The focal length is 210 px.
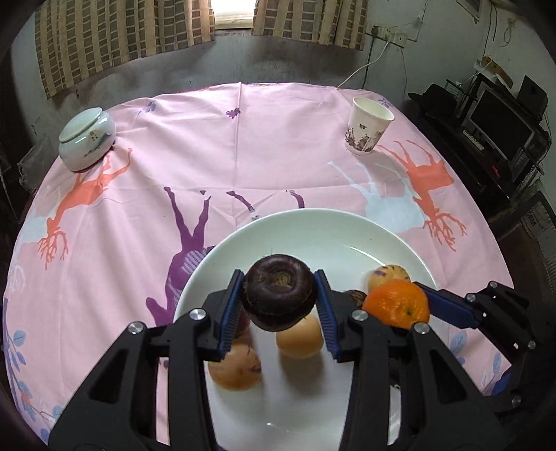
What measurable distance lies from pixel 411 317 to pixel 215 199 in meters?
0.231

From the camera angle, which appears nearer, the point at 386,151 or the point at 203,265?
the point at 203,265

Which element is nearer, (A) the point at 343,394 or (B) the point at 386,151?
(A) the point at 343,394

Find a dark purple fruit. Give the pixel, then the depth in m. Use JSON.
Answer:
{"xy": [279, 292], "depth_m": 0.102}

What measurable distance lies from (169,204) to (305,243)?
0.549 feet

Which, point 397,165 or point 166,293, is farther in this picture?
point 397,165

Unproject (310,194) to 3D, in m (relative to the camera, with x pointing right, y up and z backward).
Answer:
(0.041, 0.033, -0.268)

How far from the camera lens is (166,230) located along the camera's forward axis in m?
0.222

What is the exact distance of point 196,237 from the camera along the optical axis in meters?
0.220

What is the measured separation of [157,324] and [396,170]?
383 millimetres

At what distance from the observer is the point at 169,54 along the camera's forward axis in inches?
24.49

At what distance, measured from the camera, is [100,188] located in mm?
244

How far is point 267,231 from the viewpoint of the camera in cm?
20.0

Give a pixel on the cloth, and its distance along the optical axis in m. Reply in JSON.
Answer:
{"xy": [278, 146], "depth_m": 0.320}

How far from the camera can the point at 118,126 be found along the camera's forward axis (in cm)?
34.9

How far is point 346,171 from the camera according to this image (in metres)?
0.299

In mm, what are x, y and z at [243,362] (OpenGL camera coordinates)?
(-25, -101, -126)

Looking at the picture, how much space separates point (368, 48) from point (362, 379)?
116.1 centimetres

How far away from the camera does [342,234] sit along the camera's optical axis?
21.3 cm
